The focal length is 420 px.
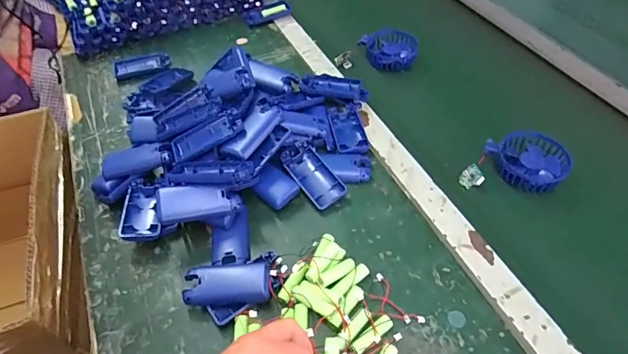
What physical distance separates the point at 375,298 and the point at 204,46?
0.577 m

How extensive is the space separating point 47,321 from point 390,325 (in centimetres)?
35.8

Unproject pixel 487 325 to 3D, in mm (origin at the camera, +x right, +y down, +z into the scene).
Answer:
(179, 153, 437)

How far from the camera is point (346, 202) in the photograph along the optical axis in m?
0.547

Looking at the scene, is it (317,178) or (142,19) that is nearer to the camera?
(317,178)

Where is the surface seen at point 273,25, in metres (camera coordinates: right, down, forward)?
(-0.078, -0.296, 0.831)

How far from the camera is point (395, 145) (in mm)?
603

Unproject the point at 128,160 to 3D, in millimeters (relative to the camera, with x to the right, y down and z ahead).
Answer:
(-244, -22, 559)

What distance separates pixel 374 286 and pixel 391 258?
43mm

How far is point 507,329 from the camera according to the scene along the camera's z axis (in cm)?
43.2

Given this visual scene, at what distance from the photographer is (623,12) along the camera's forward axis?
1.066 m

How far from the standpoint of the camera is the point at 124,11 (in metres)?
0.775

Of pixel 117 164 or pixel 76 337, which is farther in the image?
pixel 117 164

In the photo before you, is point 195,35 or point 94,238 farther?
point 195,35

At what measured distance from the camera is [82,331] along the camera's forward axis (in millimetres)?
500

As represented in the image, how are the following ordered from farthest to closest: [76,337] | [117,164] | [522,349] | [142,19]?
[142,19]
[117,164]
[76,337]
[522,349]

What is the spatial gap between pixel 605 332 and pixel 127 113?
74.5 centimetres

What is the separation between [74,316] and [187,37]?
538mm

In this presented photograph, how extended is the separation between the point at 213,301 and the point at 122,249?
0.504ft

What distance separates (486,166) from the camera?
22.56 inches

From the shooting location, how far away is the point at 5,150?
64.8cm

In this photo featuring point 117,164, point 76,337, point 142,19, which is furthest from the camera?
point 142,19

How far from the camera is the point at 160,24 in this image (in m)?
0.807
